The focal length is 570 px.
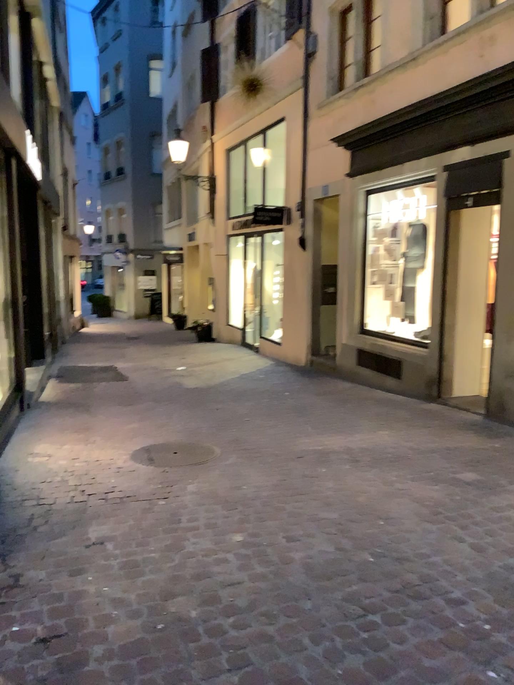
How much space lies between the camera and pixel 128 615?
2273mm

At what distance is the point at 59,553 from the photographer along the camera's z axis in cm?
276

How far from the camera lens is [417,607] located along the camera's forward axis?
234cm

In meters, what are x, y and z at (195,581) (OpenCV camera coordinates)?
(-0.27, 1.10, 2.54)

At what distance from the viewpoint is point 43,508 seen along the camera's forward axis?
331cm

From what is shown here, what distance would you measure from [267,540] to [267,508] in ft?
1.43

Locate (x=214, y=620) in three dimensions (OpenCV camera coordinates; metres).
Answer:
(-0.17, 1.13, 2.25)

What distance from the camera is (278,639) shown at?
6.98 ft

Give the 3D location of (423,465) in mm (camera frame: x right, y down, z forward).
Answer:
(1218, 953, 4148)

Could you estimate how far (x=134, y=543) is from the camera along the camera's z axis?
2.89 meters

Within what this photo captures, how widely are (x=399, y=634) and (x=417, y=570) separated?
1.71ft

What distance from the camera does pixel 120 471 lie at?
13.2 feet

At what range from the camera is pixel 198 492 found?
3.65m

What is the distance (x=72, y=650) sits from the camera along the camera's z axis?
2059mm

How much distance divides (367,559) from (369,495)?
87cm
